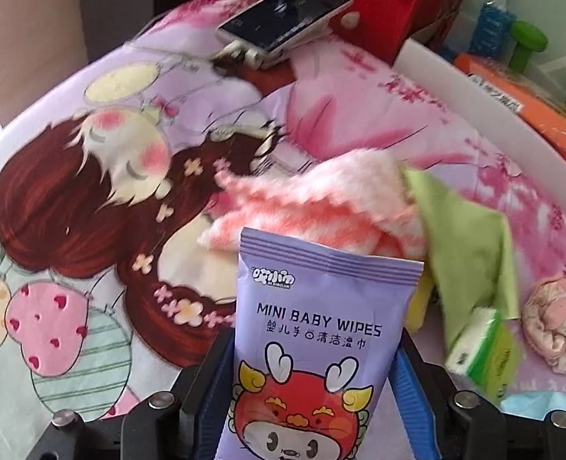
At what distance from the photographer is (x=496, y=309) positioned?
180 millimetres

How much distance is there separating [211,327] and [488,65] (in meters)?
0.508

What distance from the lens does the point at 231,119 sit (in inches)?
10.51

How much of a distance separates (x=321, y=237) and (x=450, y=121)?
0.882 feet

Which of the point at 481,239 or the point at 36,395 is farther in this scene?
the point at 481,239

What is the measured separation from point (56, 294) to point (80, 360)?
4.5cm

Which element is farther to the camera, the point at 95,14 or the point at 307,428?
the point at 95,14

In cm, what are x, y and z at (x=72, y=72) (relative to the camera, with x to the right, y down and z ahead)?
(-54.2, -40.6, 68.4)

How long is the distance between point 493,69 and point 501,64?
0.110 metres

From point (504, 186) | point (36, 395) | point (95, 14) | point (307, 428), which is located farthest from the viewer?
point (95, 14)

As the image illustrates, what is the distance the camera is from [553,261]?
277 millimetres

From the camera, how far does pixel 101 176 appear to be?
0.224 m

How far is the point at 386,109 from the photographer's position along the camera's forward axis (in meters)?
0.323

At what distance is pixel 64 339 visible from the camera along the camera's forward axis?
172 mm

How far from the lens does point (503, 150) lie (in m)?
0.363

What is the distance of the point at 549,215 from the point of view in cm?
31.1

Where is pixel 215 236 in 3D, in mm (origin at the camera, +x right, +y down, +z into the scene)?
(-41, 4, 203)

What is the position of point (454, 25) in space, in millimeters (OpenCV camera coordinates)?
(332, -418, 531)

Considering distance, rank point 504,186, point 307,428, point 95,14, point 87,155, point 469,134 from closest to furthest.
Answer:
point 307,428 < point 87,155 < point 504,186 < point 469,134 < point 95,14

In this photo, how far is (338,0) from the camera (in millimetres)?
340

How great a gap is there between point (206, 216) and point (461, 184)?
0.235 meters

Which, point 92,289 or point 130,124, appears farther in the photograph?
point 130,124

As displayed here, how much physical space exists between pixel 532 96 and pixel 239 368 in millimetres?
479
